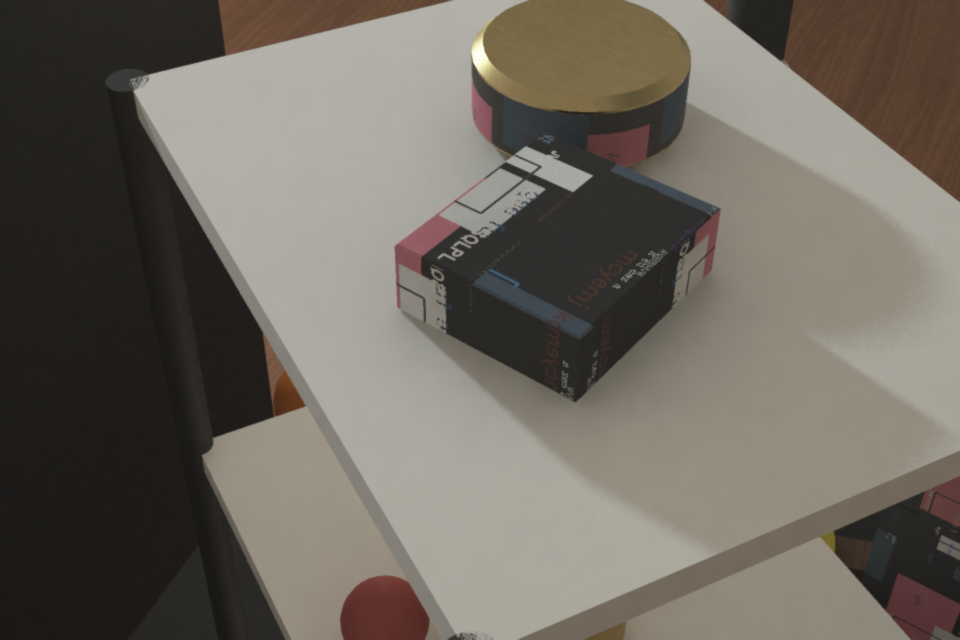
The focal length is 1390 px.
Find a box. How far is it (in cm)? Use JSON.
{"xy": [556, 263], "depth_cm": 44.6}
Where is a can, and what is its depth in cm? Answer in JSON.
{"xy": [581, 78], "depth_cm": 51.7}
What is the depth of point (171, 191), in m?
1.348
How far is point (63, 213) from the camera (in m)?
1.194
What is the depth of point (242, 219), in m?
0.509
